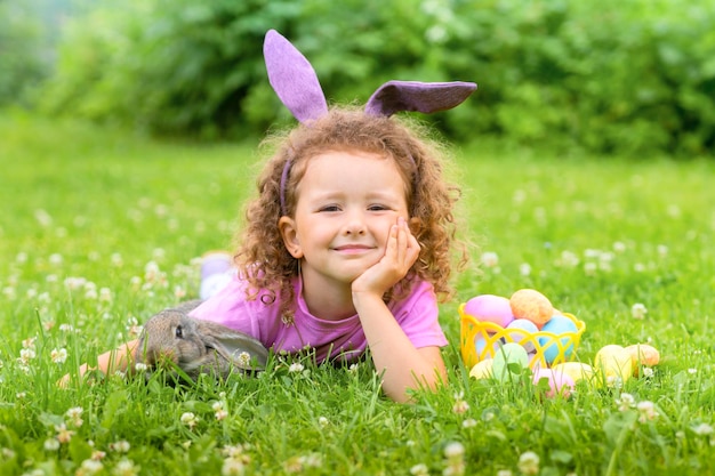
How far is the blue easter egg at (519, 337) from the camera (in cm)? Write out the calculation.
Edges: (507, 326), (535, 349)
Actual span ≈ 13.7 cm
Apparent span = √((535 - 507)² + (349 - 326)²) = 36 px
Focal length ≈ 860 px
Distance from the camera = focal length · actual span / apparent span = 860 · 13.7 / 36 = 327.3 cm
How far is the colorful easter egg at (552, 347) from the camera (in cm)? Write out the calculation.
Edges: (554, 314), (553, 363)
Actual span ≈ 18.3 cm
Apparent span = √((554 - 553)² + (363 - 314)²) = 49 px
Distance from the camera = focal length · actual span / apparent span = 860 · 18.3 / 49 = 321.2 cm
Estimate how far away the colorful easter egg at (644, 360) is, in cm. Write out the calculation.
Edges: (632, 364), (660, 355)
Actual span ≈ 10.6 cm
Apparent span = √((660 - 632)² + (364 - 355)²) = 29 px
Distance from the camera = focal length · actual span / apparent span = 860 · 10.6 / 29 = 314.3 cm
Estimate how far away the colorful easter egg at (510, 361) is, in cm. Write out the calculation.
Edges: (507, 342), (507, 380)
Actual span ≈ 12.9 cm
Apparent span = 380 - 342 = 38 px
Distance from the camera = focal length · actual span / apparent span = 860 · 12.9 / 38 = 291.9 cm
